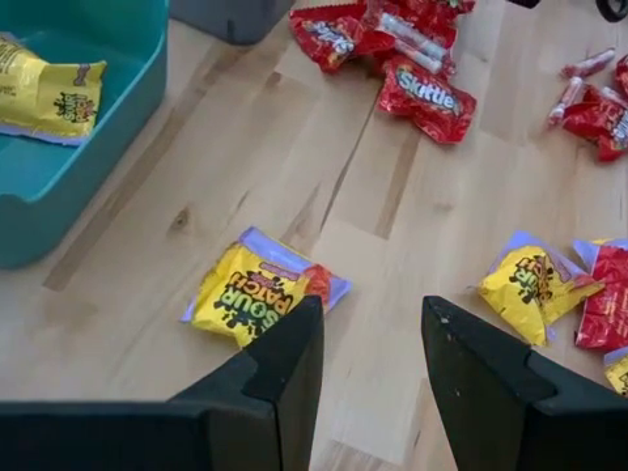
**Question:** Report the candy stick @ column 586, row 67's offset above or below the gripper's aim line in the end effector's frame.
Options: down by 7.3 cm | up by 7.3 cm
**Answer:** up by 7.3 cm

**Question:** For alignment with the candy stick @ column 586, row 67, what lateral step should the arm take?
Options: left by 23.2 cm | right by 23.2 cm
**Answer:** right by 23.2 cm

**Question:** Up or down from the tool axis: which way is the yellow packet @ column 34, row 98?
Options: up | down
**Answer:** up

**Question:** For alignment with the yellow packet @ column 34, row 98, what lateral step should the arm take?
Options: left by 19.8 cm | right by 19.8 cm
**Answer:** left by 19.8 cm

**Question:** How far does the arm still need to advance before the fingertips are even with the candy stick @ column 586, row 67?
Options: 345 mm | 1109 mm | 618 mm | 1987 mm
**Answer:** 345 mm

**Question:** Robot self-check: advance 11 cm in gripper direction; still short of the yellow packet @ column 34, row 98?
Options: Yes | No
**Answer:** Yes

